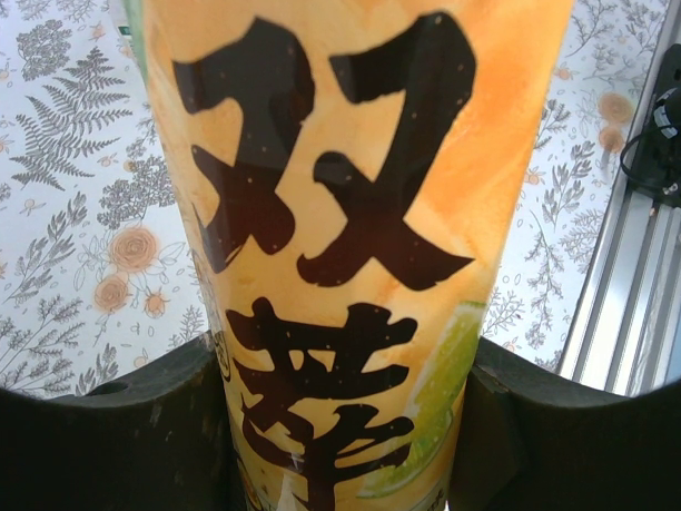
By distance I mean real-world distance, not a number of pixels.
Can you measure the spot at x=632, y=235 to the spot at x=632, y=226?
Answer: 10 mm
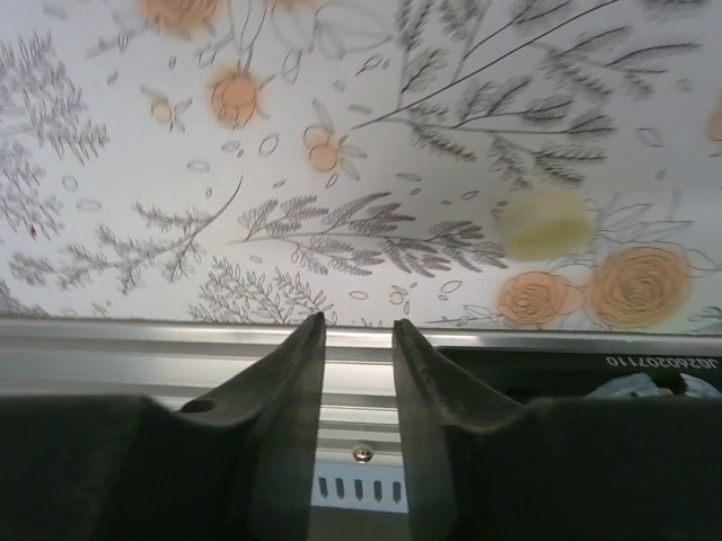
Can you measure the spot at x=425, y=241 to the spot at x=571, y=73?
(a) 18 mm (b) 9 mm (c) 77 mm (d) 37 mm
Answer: (c) 77 mm
